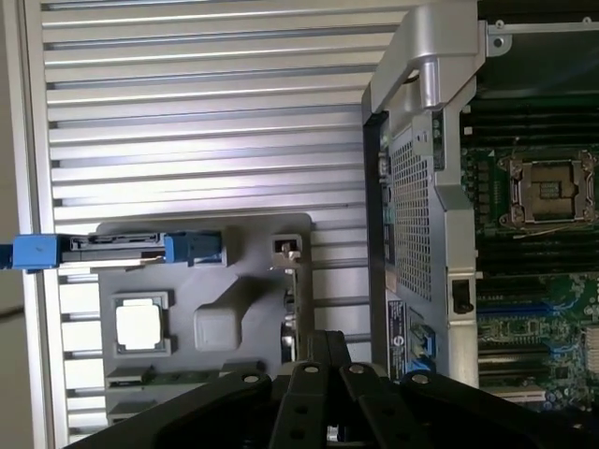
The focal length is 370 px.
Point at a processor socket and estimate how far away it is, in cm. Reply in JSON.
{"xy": [552, 191], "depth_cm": 35.7}
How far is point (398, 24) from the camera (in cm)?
37.4
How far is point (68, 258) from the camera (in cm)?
22.4
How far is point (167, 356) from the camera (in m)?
0.374
